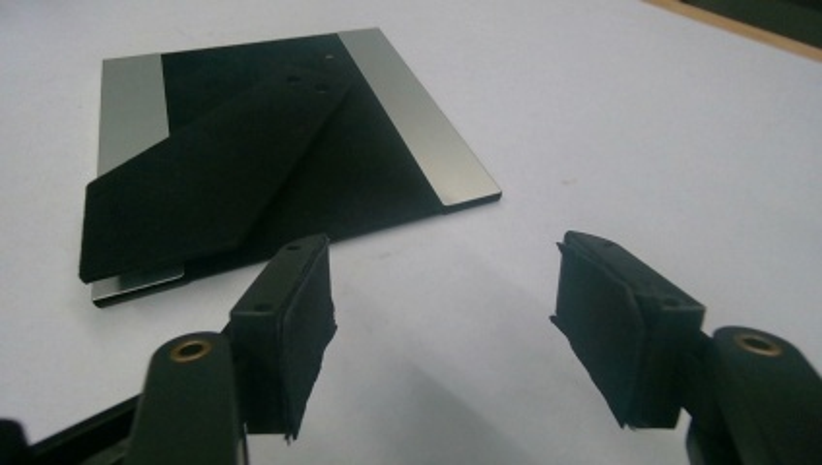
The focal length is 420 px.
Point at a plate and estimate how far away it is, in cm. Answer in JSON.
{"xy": [282, 157], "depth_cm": 18.4}
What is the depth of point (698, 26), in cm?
32.9
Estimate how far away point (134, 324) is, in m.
0.14
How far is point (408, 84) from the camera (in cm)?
24.3
